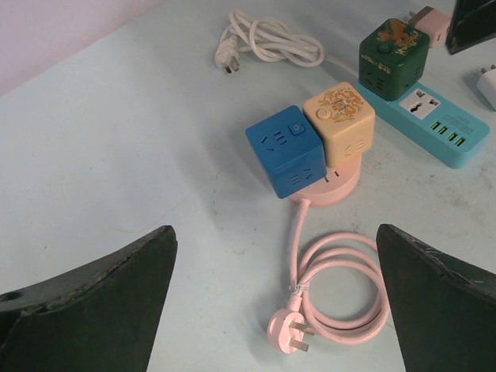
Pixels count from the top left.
the teal power strip left or right of hand = right
the dark green cube adapter camera distance (m) = 0.35
forward reach from the jaw tips to the teal power strip (m) = 0.21
